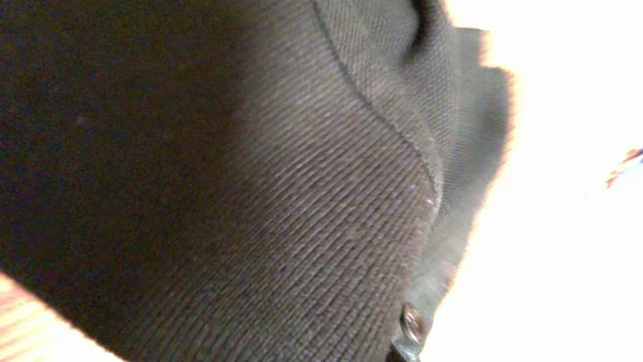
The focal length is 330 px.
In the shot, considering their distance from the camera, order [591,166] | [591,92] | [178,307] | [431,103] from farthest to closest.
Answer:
[591,166], [591,92], [431,103], [178,307]

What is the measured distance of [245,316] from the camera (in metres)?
0.061

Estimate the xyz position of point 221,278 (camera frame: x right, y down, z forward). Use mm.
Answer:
(-20, 19, 64)

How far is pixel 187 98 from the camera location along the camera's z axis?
79mm

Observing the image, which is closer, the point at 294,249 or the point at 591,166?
the point at 294,249

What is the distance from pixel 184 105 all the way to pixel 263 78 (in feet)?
0.067

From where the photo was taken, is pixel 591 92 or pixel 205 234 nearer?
pixel 205 234

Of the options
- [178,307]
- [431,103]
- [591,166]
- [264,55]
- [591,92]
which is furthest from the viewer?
[591,166]

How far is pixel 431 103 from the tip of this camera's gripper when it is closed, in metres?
0.083

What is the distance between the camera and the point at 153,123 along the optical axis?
0.250 ft

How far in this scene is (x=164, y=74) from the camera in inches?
3.10

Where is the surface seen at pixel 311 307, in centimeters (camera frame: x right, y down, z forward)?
(-0.2, 2.4, 6.3)

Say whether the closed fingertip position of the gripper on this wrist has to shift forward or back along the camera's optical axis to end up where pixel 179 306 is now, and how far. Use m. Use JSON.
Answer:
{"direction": "back", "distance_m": 0.034}

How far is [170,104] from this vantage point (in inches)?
3.07

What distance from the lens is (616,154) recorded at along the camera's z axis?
0.347 metres

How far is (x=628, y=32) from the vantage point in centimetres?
28.1

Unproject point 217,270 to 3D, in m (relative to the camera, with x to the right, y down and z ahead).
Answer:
(-0.021, 0.018, 0.064)

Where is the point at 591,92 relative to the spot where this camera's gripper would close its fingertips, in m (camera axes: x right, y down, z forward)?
(0.238, -0.113, 0.189)

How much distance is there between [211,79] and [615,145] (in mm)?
425

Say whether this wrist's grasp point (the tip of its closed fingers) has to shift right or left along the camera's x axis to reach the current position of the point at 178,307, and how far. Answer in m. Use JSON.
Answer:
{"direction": "left", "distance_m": 0.026}

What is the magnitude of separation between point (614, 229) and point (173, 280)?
0.525 meters

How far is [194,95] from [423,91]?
8.2cm

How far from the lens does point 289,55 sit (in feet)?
0.280

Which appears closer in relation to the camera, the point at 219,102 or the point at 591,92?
the point at 219,102

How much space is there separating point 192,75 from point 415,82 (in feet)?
0.253

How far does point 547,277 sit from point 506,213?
14.1cm

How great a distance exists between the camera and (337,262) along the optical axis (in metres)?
0.068
